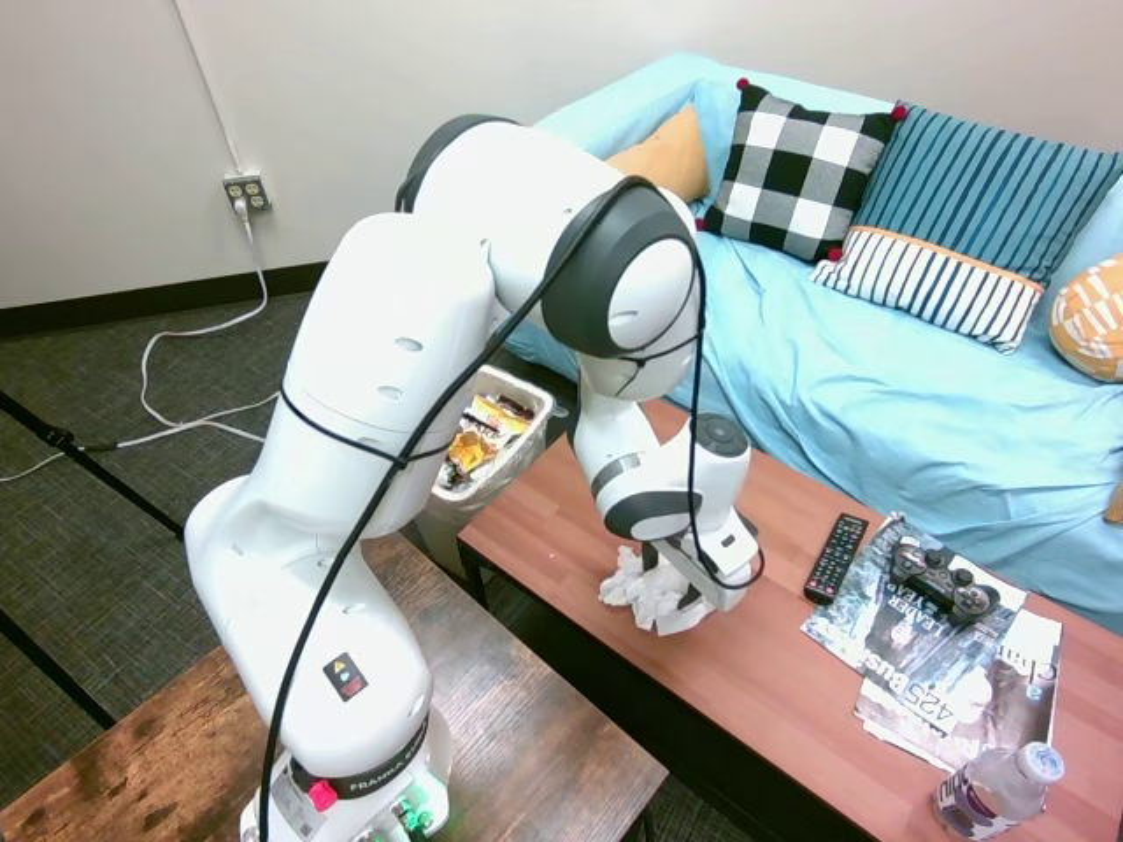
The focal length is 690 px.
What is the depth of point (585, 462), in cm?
78.1
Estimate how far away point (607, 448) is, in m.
0.76
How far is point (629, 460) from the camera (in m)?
0.75
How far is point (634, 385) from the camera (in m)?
0.56
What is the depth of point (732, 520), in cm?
83.5
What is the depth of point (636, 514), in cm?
72.1
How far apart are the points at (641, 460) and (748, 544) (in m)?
0.19
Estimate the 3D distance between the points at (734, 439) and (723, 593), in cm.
22.0
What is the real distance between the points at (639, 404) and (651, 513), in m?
0.17
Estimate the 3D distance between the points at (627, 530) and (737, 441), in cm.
15.2
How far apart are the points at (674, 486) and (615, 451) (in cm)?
7.7
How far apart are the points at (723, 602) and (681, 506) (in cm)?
20.1
